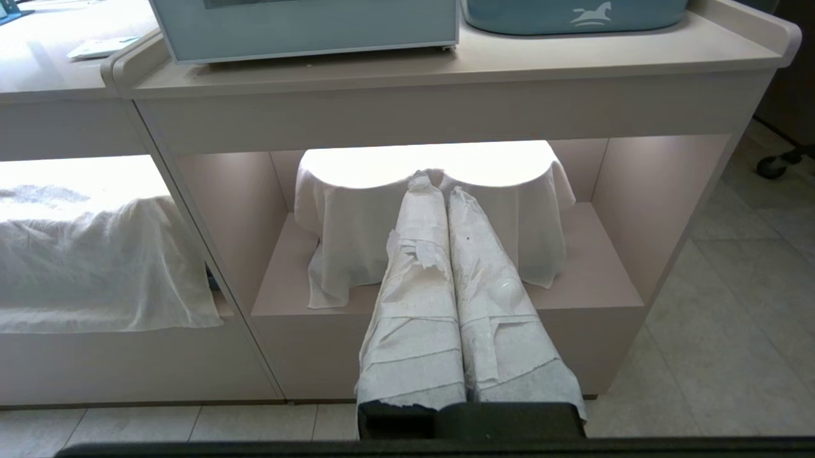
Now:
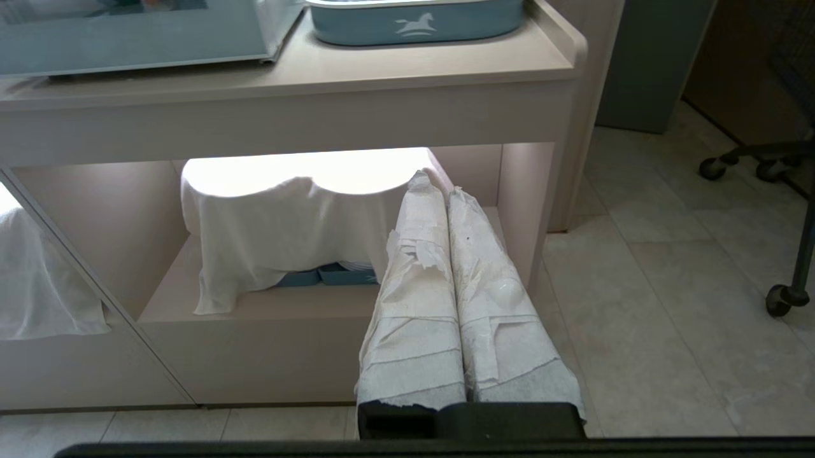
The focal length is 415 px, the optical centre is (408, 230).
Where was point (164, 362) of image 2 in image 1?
[266, 357]
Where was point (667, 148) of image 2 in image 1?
hidden
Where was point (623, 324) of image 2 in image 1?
[703, 321]
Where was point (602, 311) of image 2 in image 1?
[680, 308]
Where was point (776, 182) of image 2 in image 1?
out of view
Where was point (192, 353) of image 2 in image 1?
[297, 347]
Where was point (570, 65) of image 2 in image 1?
[778, 54]
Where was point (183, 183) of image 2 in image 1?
[302, 174]
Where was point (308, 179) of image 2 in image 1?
[439, 171]
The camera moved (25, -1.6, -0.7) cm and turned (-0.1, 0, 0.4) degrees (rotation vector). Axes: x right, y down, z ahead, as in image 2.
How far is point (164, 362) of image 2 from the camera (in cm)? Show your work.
In image 1: (266, 357)
Lens distortion: small
Corrected for the turn = (266, 357) rotated by (0.1, 0, -0.4) degrees = (267, 357)
Shift in x = 267 − 164 = 103 px
Pixels from centre = 267 − 408 = -141 px
Depth = (focal length × move right − pixels from centre × move ahead) ÷ shift = (415 × 25 − (-141) × (-0.7)) ÷ 103 = (10375 − 98.7) ÷ 103 = 10276.3 ÷ 103 = 99.8 cm
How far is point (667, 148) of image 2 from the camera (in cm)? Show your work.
In image 1: hidden, so can't triangulate
Depth ≈ 192.0 cm
